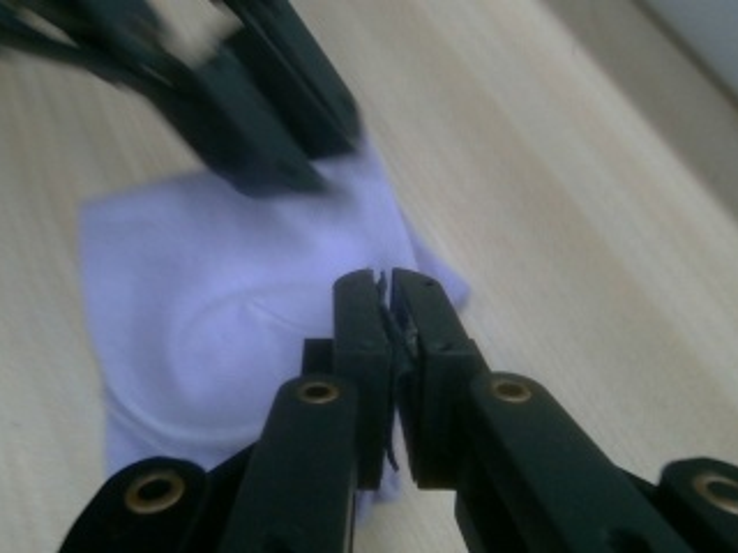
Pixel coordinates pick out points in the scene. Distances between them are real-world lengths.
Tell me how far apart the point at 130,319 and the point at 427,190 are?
96 millimetres

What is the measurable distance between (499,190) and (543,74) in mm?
49

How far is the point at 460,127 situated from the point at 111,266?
11.7 cm

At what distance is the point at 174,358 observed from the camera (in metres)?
0.129

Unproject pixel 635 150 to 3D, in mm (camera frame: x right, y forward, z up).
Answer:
(86, 168, 41)

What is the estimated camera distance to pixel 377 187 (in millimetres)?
153

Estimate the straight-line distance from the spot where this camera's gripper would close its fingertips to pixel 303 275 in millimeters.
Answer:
24

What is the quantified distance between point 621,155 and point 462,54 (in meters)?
0.063

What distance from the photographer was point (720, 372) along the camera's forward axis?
0.145 m

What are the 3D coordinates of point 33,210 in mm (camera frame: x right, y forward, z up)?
(-102, 145, 20)

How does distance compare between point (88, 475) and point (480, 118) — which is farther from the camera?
point (480, 118)

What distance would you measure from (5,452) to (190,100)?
0.102 meters

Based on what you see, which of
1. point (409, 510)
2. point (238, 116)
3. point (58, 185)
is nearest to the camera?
point (238, 116)

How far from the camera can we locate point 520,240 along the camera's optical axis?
0.505 ft

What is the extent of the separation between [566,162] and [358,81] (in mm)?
73

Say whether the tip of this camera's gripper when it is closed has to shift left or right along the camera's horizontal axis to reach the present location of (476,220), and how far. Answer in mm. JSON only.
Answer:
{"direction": "right", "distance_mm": 31}

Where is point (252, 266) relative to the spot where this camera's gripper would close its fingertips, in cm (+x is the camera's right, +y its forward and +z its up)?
(-3.3, 2.3, 0.9)

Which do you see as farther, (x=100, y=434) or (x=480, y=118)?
(x=480, y=118)

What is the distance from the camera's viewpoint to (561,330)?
0.145 meters

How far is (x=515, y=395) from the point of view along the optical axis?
0.209 ft

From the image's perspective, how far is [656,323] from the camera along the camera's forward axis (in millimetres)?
148

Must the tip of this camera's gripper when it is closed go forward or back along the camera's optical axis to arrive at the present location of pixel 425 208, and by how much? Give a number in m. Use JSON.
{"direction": "forward", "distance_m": 0.042}

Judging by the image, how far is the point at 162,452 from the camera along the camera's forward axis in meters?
0.115

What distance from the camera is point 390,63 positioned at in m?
0.173

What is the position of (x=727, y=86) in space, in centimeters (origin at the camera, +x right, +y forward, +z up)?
(11.9, 17.4, 6.3)

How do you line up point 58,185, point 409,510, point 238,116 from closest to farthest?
1. point 238,116
2. point 409,510
3. point 58,185
